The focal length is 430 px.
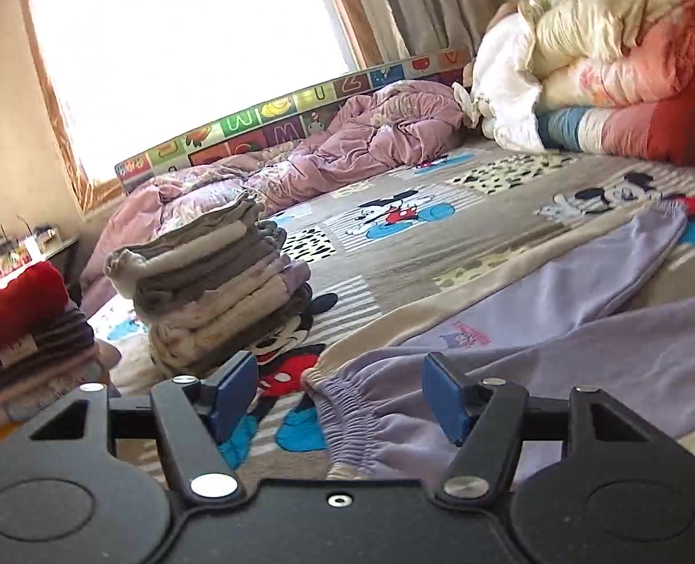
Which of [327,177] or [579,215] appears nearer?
[579,215]

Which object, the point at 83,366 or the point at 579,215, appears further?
the point at 579,215

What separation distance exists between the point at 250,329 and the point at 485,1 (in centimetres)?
201.1

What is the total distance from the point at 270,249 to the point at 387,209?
464 millimetres

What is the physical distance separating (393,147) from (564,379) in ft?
4.368

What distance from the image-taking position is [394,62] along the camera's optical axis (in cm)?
173.3

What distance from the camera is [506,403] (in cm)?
8.9

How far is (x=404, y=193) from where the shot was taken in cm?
107.9

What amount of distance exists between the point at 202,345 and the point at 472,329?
0.329m

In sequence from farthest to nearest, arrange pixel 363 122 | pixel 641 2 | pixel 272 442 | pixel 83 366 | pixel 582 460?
pixel 363 122 → pixel 641 2 → pixel 83 366 → pixel 272 442 → pixel 582 460

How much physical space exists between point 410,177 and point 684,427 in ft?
3.761

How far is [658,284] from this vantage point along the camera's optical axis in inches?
14.25

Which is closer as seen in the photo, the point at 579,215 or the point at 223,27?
the point at 579,215

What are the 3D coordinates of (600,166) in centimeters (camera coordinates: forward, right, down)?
(74.9, 52.4, -23.3)

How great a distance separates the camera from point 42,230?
1.610 metres

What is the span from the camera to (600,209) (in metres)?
0.586

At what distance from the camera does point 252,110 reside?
169.1cm

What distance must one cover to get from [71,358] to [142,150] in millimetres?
1608

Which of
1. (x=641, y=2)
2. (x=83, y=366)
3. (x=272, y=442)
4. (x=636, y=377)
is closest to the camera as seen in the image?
(x=636, y=377)

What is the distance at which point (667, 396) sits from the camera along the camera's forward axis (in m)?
0.241

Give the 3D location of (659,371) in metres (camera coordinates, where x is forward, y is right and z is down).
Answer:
(0.263, 0.243, 0.073)

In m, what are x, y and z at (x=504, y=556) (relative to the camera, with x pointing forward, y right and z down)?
(0.046, 0.021, 0.037)

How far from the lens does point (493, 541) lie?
49 millimetres
